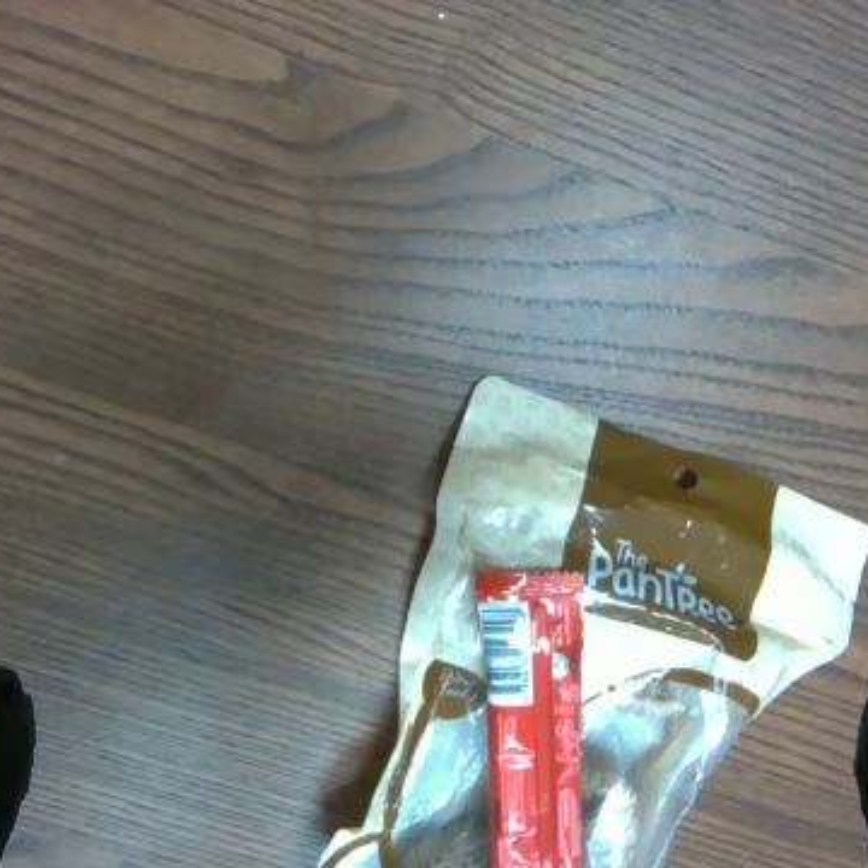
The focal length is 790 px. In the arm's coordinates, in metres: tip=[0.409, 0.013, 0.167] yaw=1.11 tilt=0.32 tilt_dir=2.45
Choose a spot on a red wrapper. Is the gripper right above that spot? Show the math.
Red wrapper: at (531, 601)
Going straight down, the gripper lands at: (393, 464)
Gap right in the image ≈ 0.042 m
Gap up in the image ≈ -0.038 m
Image right, in the arm's axes = (cos(yaw), sin(yaw)) = (cos(1.11), sin(1.11)) = (0.445, 0.896)
Image up, in the arm's axes = (-sin(yaw), cos(yaw)) = (-0.896, 0.445)
Move = gap right * image right + gap up * image up = 0.042 * (0.445, 0.896) + (-0.038) * (-0.896, 0.445) = (0.053, 0.021) m
Goal = tip + move = (0.409, 0.013) + (0.053, 0.021) = (0.462, 0.034) m
Length of the move = sqrt(0.053^2 + 0.021^2) = 0.057 m
Lined up (within 0.02 m)? 0.057 >= 0.02, so no
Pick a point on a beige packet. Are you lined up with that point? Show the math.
Beige packet: at (717, 558)
Going straight down, the gripper lands at: (393, 464)
Gap right in the image ≈ 0.106 m
Gap up in the image ≈ -0.029 m
Image right, in the arm's axes = (cos(yaw), sin(yaw)) = (cos(1.11), sin(1.11)) = (0.445, 0.896)
Image up, in the arm's axes = (-sin(yaw), cos(yaw)) = (-0.896, 0.445)
Move = gap right * image right + gap up * image up = 0.106 * (0.445, 0.896) + (-0.029) * (-0.896, 0.445) = (0.073, 0.082) m
Goal = tip + move = (0.409, 0.013) + (0.073, 0.082) = (0.482, 0.095) m
Length of the move = sqrt(0.073^2 + 0.082^2) = 0.110 m
Lined up (within 0.02 m)? 0.110 >= 0.02, so no
